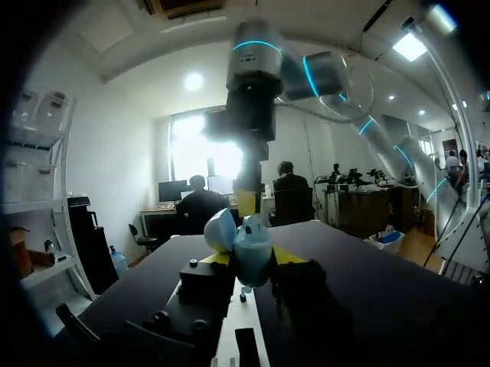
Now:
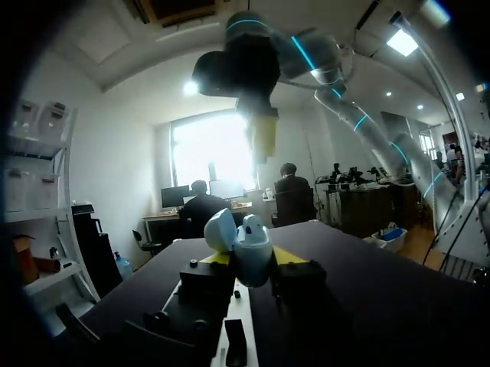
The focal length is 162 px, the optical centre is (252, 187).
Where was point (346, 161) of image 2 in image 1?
[345, 162]
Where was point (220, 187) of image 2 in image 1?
[218, 183]
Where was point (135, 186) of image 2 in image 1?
[132, 179]
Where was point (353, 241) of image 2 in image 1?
[354, 243]
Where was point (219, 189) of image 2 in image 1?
[217, 185]
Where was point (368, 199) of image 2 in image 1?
[367, 201]
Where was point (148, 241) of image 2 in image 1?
[143, 235]
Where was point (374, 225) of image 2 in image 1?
[372, 227]
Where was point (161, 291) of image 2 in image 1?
[160, 291]
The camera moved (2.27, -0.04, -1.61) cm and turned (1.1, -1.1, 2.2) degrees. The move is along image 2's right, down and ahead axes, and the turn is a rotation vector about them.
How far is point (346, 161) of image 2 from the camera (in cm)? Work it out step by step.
Match in image 1: (345, 162)
Lens distortion: too large to triangulate
Depth by eye ≈ 265.8 cm
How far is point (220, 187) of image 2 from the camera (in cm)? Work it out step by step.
Match in image 1: (218, 183)
Lens distortion: small
With the camera's turn undone = (218, 183) rotated by (-1.1, 1.1, -2.2) degrees = (221, 187)
Parallax in x = 221 − 220 = 1 px, too small to triangulate
Depth by eye ≈ 246.4 cm
